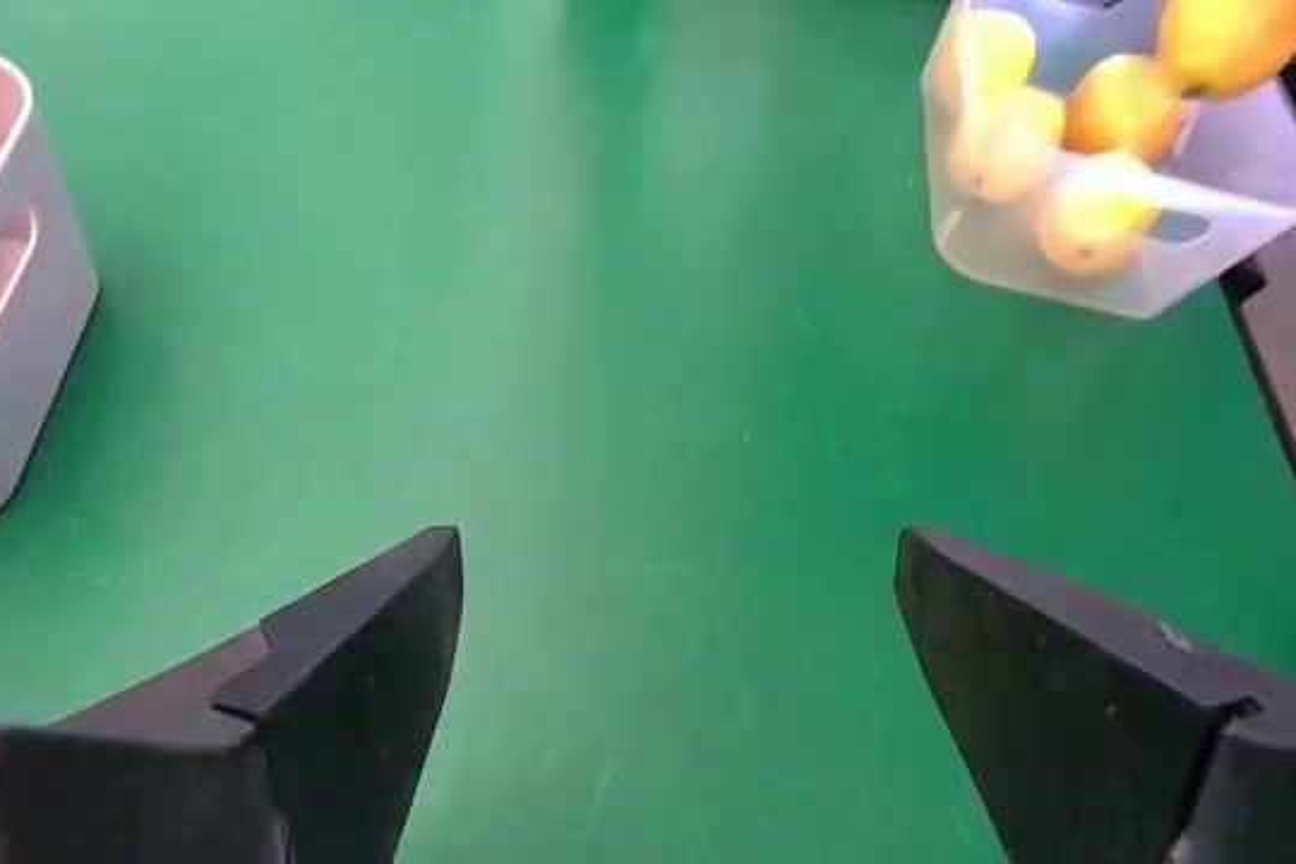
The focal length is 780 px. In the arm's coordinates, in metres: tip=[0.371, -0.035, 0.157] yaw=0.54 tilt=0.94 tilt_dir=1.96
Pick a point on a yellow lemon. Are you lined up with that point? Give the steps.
Yellow lemon: at (1002, 152)
Going straight down, the gripper lands at: (543, 775)
Gap right in the picture ≈ 0.184 m
Gap up in the picture ≈ 0.248 m
Picture right, in the arm's axes = (cos(yaw), sin(yaw)) = (cos(0.54), sin(0.54)) = (0.858, 0.514)
Picture up, in the arm's axes = (-sin(yaw), cos(yaw)) = (-0.514, 0.858)
Move = gap right × picture right + gap up × picture up = 0.184 × (0.858, 0.514) + 0.248 × (-0.514, 0.858) = (0.030, 0.307) m
Target = tip + move = (0.371, -0.035) + (0.030, 0.307) = (0.401, 0.272) m
Distance to move = √(0.030² + 0.307²) = 0.308 m
Lined up (within 0.02 m)? 0.308 ≥ 0.02, so no
